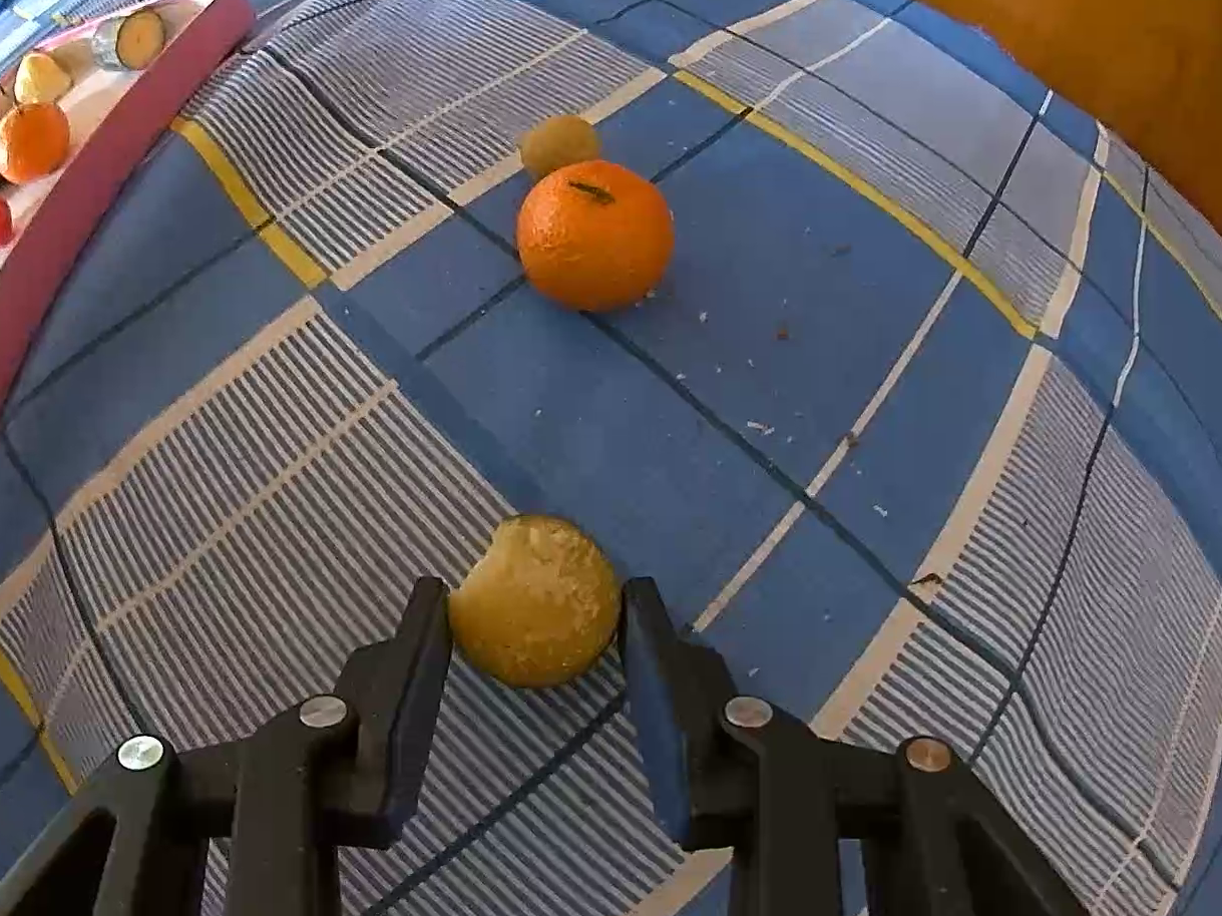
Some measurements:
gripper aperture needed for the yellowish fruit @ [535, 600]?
Around 3.0 centimeters, I'd say.
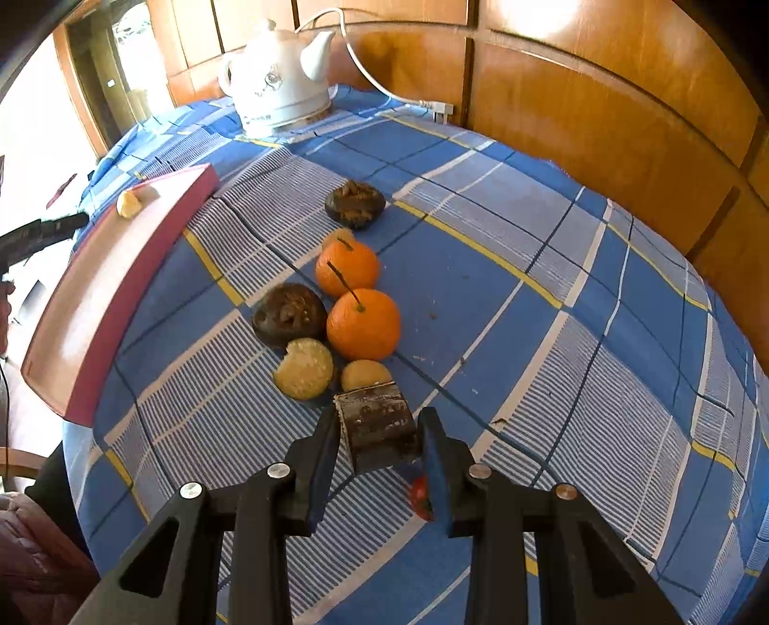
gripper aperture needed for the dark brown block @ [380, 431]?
Around 2.7 centimeters, I'd say.
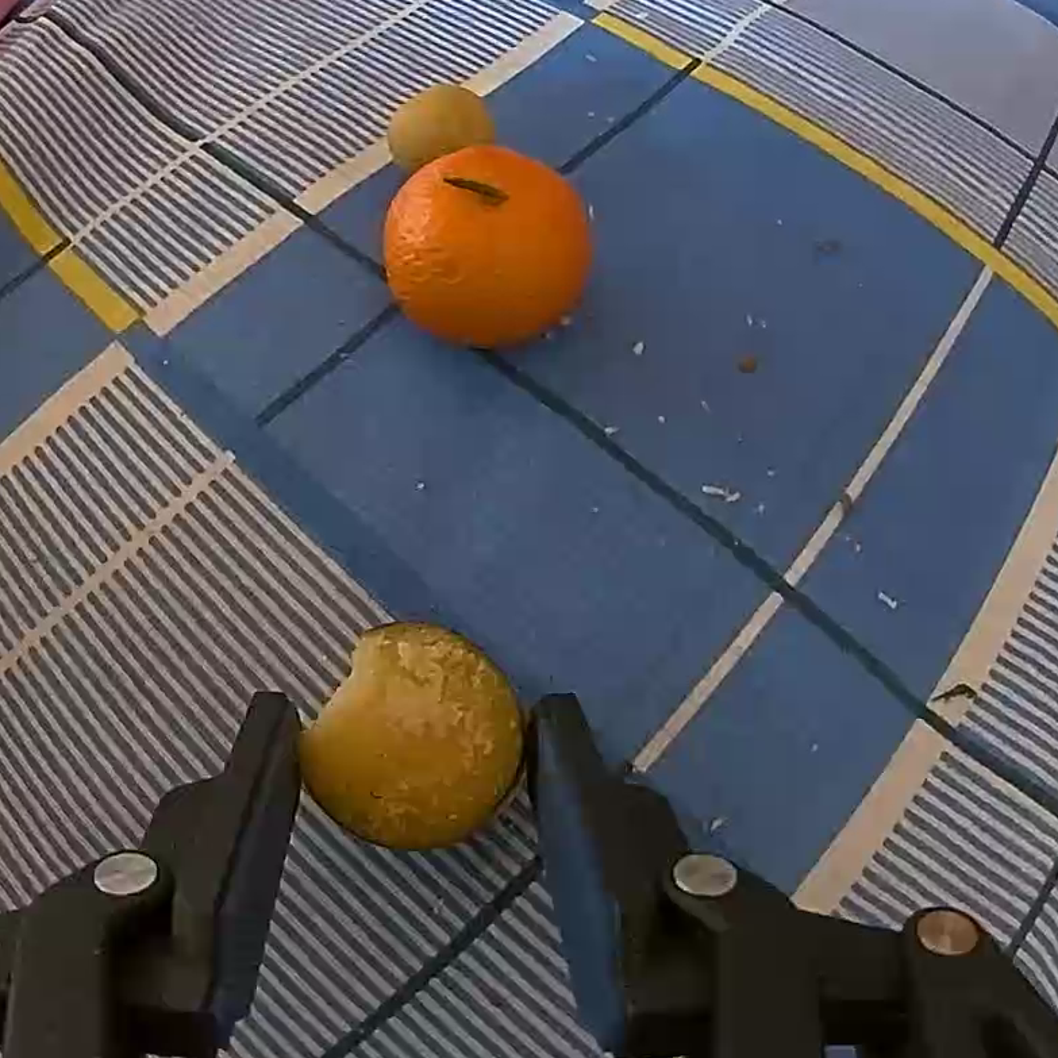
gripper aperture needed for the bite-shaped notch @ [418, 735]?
Around 2.9 centimeters, I'd say.
